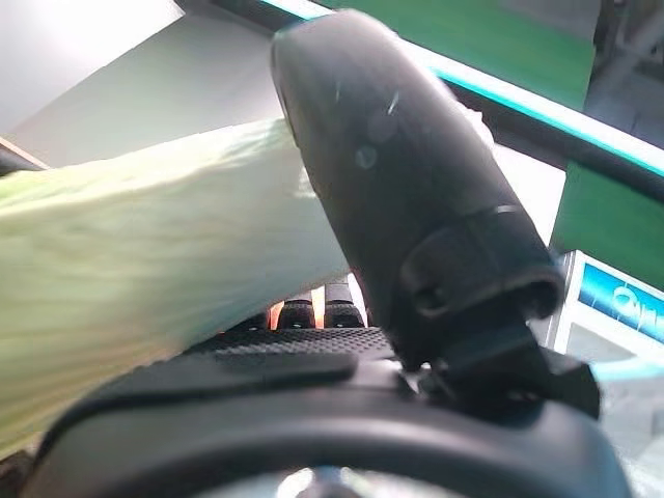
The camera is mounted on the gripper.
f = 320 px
Operator: Is pixel (469, 387) nearer than 10 cm to the camera or not? Yes or no?
Robot: Yes
